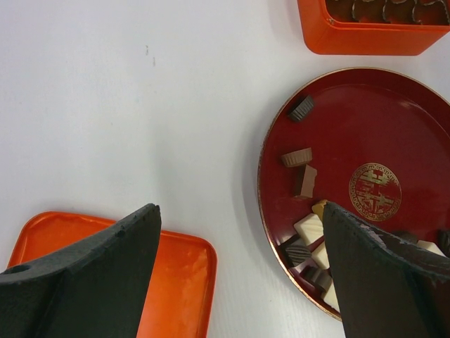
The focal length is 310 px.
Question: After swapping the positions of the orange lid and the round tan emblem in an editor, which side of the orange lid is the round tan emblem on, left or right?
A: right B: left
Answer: B: left

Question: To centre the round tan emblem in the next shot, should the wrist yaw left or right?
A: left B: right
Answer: B: right

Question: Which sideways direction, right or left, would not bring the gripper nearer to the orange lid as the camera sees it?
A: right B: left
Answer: A: right

